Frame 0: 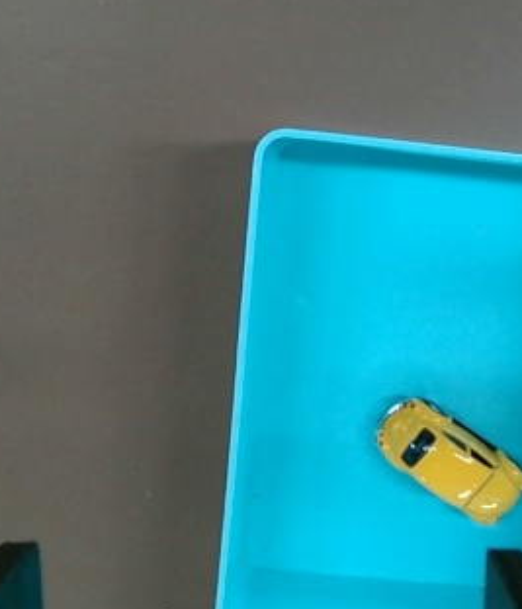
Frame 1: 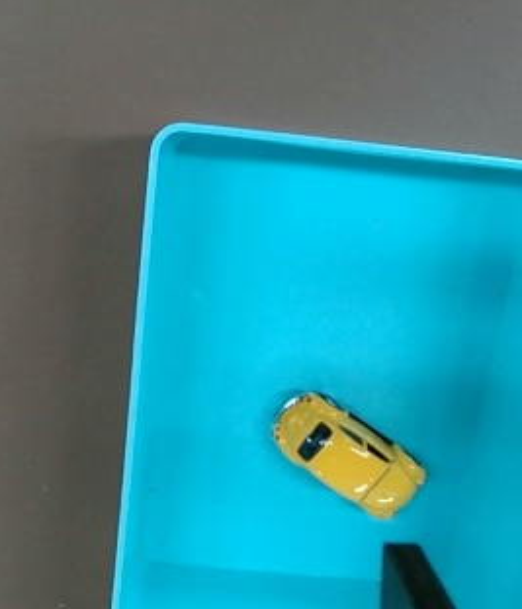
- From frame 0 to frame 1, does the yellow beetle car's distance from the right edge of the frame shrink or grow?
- grow
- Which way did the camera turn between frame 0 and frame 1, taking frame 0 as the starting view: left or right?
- right
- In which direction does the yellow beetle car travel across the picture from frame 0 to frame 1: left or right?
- left
